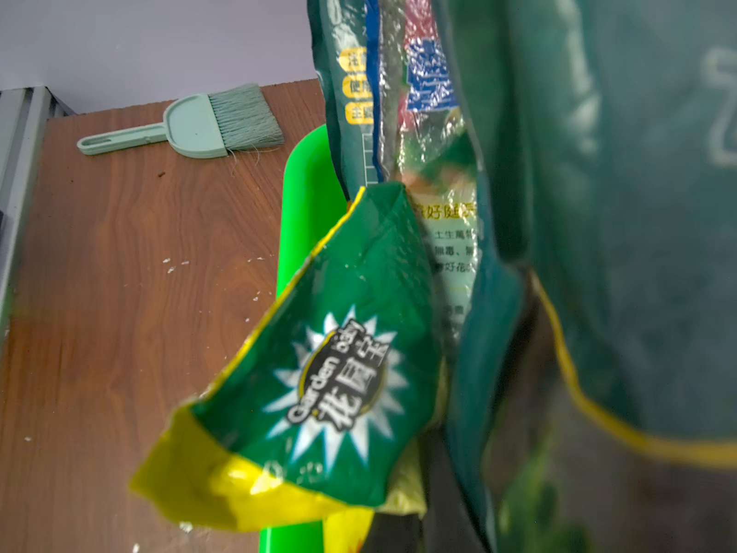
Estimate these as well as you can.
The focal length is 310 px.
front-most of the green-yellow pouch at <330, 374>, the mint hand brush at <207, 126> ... The green-yellow pouch
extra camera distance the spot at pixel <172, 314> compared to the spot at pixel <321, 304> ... 0.178 m
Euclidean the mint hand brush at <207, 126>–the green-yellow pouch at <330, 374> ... 0.419 m
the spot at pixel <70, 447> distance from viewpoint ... 0.216 m
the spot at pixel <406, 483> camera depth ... 0.067 m
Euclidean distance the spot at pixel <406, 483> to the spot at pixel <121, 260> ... 0.327 m
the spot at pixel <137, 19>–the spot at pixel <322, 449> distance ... 0.566 m
